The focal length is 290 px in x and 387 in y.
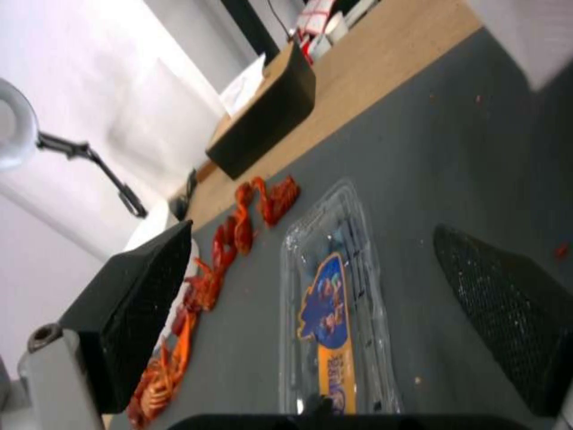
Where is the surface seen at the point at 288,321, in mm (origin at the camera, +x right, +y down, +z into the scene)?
(2, 90, 331)

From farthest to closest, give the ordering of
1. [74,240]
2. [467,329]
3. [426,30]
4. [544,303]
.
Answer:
[74,240], [426,30], [467,329], [544,303]

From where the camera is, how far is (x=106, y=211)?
102.1 cm

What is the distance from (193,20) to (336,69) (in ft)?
1.277

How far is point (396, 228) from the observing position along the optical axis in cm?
28.7

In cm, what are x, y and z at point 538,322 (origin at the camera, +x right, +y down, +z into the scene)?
(6.1, 1.9, 7.0)

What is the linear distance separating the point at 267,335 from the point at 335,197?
0.153 metres

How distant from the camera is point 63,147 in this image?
0.663 metres

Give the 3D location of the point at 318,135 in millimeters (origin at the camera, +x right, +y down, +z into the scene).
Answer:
(52, -99, 476)

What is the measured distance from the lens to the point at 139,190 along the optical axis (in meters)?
0.934

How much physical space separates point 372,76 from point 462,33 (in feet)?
0.416

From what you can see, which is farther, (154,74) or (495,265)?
(154,74)

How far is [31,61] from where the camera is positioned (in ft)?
2.315

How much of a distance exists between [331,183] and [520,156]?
20.5cm

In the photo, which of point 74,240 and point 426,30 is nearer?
point 426,30

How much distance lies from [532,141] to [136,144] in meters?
0.869

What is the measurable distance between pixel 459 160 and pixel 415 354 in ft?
0.471

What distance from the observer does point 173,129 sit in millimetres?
747

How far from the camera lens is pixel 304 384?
27.8 centimetres

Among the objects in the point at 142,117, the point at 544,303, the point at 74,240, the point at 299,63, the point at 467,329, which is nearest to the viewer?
the point at 544,303

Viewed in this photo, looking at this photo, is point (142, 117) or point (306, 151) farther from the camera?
point (142, 117)

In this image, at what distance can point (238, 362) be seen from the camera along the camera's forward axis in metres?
0.360

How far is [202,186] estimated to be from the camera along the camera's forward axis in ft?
2.562
